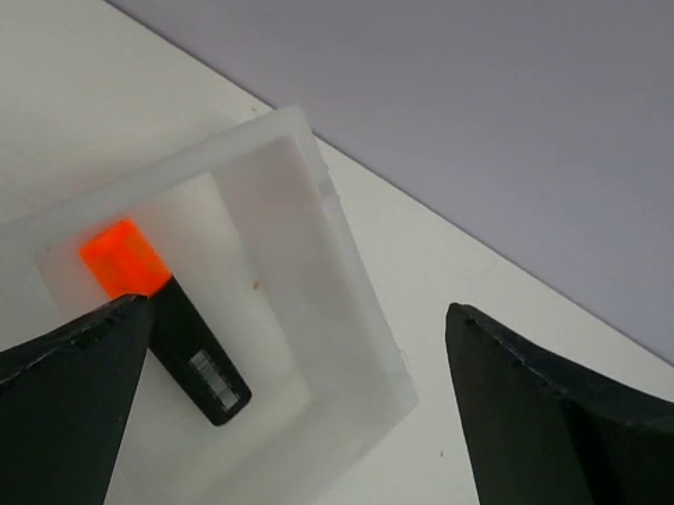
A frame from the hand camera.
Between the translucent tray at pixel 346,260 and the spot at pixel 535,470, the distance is 5.4 inches.
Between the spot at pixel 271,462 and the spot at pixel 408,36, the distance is 8.5 inches.
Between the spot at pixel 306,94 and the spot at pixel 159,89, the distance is 2.8 inches.
